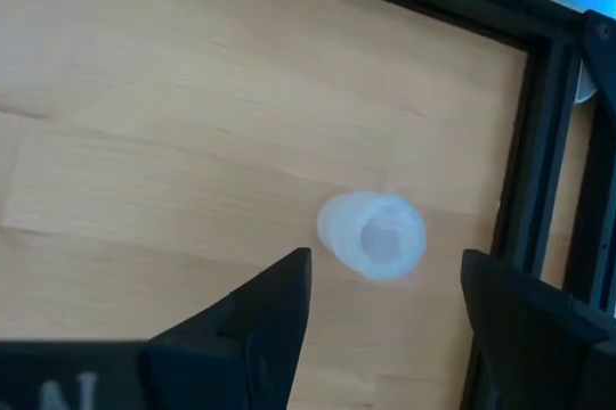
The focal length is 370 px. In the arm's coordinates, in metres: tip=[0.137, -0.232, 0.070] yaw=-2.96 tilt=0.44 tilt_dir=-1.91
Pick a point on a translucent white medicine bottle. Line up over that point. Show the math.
Translucent white medicine bottle: pixel (371, 232)
Spot straight below the gripper: (366, 258)
Offset right in the picture ≈ 0.002 m
Offset up in the picture ≈ 0.009 m
Picture right, in the arm's axes = (cos(yaw), sin(yaw)) = (cos(-2.96), sin(-2.96)) = (-0.984, -0.181)
Picture up, in the arm's axes = (-sin(yaw), cos(yaw)) = (0.181, -0.984)
Move = offset right × picture right + offset up × picture up = 0.002 × (-0.984, -0.181) + 0.009 × (0.181, -0.984) = (0.000, -0.009) m
Target = tip + move = (0.137, -0.232) + (0.000, -0.009) = (0.137, -0.241) m
Distance to move = √(0.000² + (-0.009)²) = 0.009 m
Lined up before the move (within 0.02 m)? 0.009 < 0.02, so yes
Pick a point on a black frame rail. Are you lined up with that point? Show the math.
Black frame rail: pixel (536, 171)
Spot straight below the gripper: (366, 258)
Offset right in the picture ≈ 0.110 m
Offset up in the picture ≈ 0.040 m
Picture right, in the arm's axes = (cos(yaw), sin(yaw)) = (cos(-2.96), sin(-2.96)) = (-0.984, -0.181)
Picture up, in the arm's axes = (-sin(yaw), cos(yaw)) = (0.181, -0.984)
Move = offset right × picture right + offset up × picture up = 0.110 × (-0.984, -0.181) + 0.040 × (0.181, -0.984) = (-0.101, -0.059) m
Target = tip + move = (0.137, -0.232) + (-0.101, -0.059) = (0.036, -0.291) m
Distance to move = √((-0.101)² + (-0.059)²) = 0.117 m
Lined up (within 0.02 m)? 0.117 ≥ 0.02, so no
